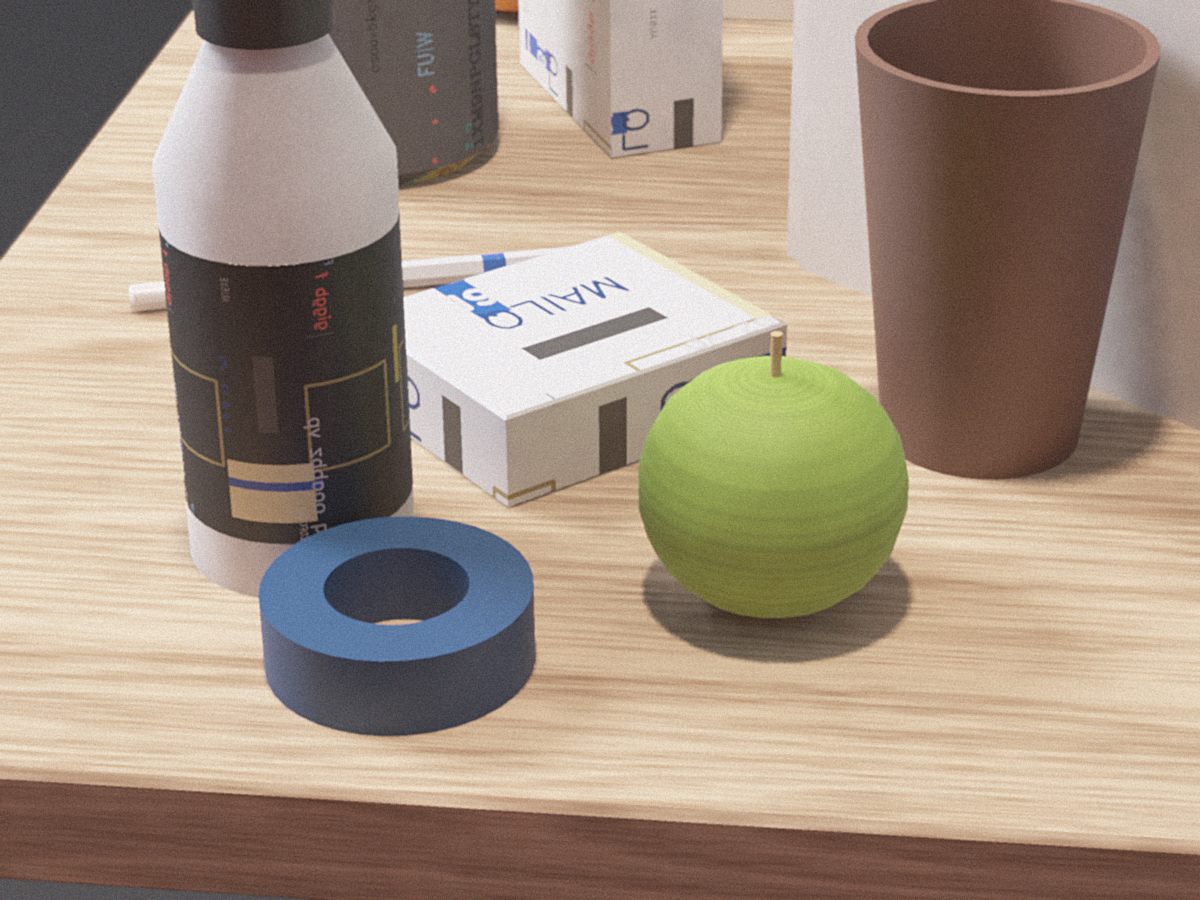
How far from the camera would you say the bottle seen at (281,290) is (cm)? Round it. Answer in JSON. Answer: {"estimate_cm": 56}
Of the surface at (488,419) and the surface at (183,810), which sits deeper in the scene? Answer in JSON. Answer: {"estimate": "surface at (488,419)"}
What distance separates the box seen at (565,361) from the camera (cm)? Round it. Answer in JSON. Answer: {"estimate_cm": 64}
